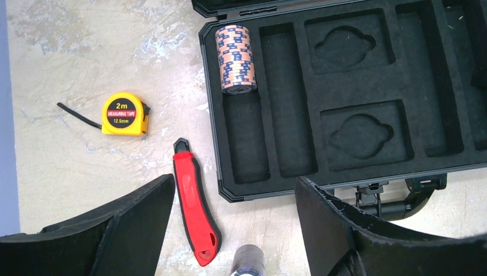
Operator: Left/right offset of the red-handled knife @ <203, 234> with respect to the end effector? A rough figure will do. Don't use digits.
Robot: Left by five centimetres
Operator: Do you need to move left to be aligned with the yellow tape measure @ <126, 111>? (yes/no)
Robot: Yes
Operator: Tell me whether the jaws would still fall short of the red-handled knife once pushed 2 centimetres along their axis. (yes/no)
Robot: Yes
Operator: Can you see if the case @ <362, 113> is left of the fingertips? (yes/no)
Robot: No
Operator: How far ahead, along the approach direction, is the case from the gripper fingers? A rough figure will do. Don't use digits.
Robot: Twelve centimetres
